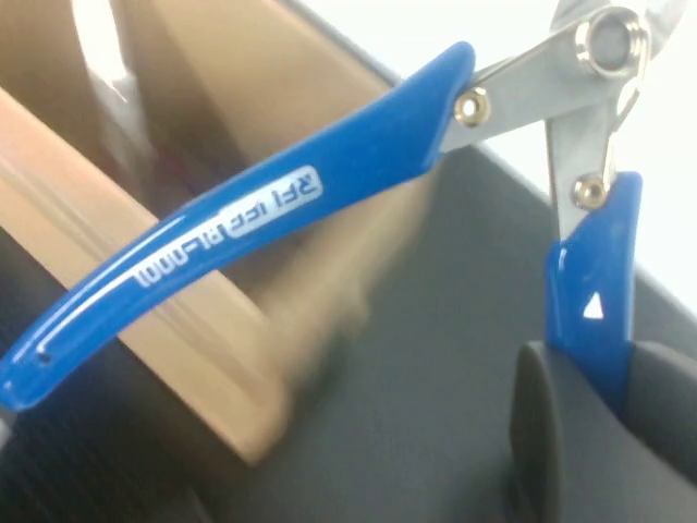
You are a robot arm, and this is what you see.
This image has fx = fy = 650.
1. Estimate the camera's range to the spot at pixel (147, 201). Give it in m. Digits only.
0.453
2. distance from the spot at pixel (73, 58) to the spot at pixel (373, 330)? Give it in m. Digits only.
0.330
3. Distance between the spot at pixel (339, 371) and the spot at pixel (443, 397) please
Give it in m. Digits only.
0.069
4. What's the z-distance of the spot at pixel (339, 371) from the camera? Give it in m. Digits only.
0.409
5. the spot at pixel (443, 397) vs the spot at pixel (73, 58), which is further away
spot at pixel (73, 58)
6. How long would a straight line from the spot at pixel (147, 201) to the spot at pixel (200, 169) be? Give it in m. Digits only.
0.054
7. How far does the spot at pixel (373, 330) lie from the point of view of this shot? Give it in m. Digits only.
0.435
